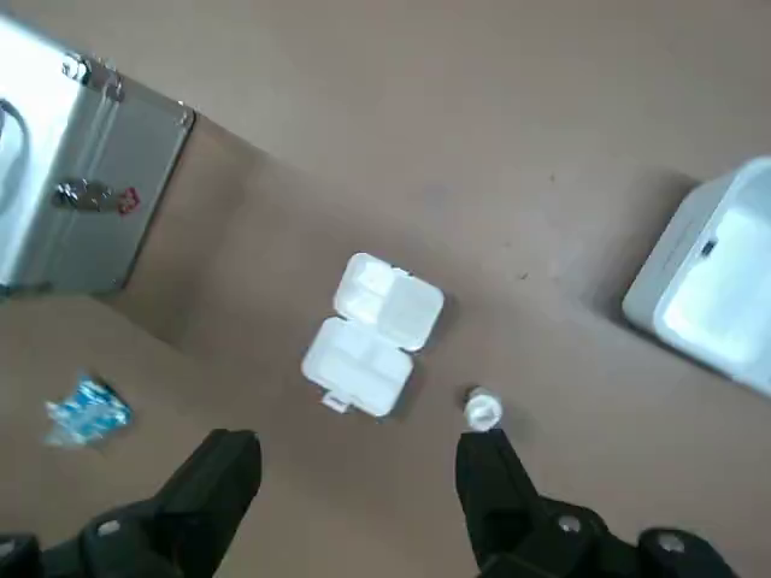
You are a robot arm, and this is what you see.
Operator: Relative to the photo, should the silver case at pixel (78, 121) be pushed down or up so it arrives at the white medicine box at pixel (357, 358)?
Robot: down
Operator: Is the measured width of the white medicine box at pixel (357, 358) below 1.9 inches?
Robot: No
Operator: The white medicine box at pixel (357, 358) stays where it is. Does the silver case at pixel (78, 121) need to be moved left or right to reach it?
Robot: right
